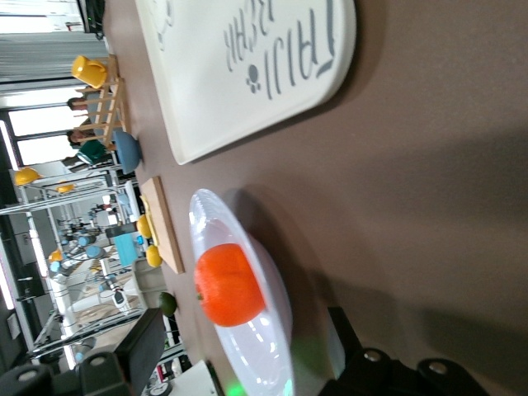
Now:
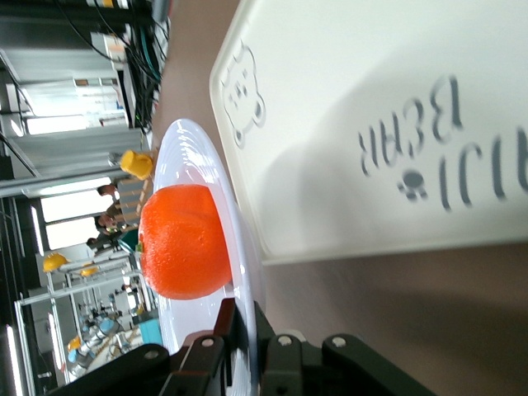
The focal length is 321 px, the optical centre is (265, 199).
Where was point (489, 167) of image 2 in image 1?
[286, 56]
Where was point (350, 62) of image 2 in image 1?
out of view
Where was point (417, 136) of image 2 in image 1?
[253, 31]
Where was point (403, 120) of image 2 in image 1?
[245, 16]
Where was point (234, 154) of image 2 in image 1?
[159, 58]
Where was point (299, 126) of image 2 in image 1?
[193, 25]
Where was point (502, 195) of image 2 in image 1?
[293, 81]
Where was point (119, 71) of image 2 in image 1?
out of view
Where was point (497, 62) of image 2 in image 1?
out of view
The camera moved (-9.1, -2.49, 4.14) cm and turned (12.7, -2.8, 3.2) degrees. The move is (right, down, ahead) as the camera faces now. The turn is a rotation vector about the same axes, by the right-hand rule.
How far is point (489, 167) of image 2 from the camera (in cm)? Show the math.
In image 1: (286, 56)
Lens distortion: small
Without the rotation = (286, 56) rotated by (-12.7, 2.8, -3.2) degrees = (294, 133)
Shift in x = 294 - 489 = -195 px
Pixels from centre = 294 - 265 = 29 px
Depth = (focal length * move right - pixels from centre * move ahead) / shift = (321 * (-9.1) - 29 * 4.14) / (-195) = (-2921.1 - 120.06) / (-195) = -3041.16 / (-195) = 15.6 cm
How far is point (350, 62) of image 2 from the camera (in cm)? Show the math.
In image 1: out of view, so can't triangulate
Estimated depth ~ 22.1 cm
